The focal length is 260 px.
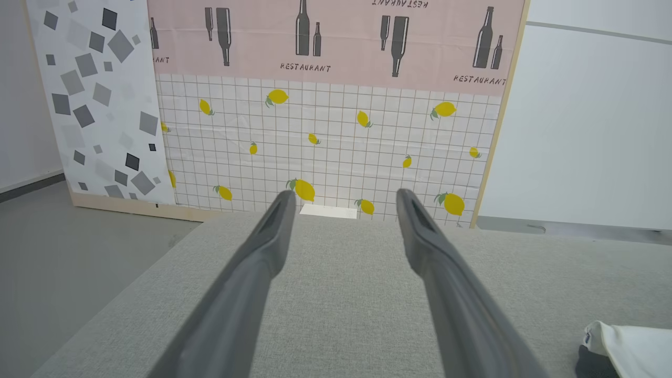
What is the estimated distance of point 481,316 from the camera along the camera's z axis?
61 millimetres

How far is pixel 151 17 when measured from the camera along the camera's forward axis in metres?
0.869

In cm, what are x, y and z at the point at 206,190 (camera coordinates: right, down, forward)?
(-54.2, 5.3, 108.4)

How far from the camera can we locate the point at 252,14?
84.0cm

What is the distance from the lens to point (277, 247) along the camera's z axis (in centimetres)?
8.6

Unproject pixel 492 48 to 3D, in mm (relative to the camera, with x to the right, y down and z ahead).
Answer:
(513, -423, 814)

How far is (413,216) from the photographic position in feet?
0.317

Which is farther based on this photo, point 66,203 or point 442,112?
point 66,203

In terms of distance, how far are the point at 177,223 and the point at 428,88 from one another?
3.882 feet

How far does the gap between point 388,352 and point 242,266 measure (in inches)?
9.71

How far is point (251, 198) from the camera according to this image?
1.075m

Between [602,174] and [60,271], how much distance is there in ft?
7.062

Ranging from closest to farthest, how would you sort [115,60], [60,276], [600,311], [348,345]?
[348,345] → [600,311] → [60,276] → [115,60]

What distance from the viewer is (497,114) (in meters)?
0.874

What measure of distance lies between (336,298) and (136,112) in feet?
3.669

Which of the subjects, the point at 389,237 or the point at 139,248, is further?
the point at 139,248

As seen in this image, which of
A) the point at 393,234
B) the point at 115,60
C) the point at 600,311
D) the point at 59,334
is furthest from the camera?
the point at 115,60

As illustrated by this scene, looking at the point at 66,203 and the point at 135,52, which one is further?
the point at 66,203

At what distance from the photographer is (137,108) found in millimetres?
990

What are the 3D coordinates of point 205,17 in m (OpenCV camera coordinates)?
(-0.436, -0.548, 0.854)

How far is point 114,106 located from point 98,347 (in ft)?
3.534

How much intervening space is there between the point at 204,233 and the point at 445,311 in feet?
1.601

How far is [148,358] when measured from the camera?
24.4 centimetres
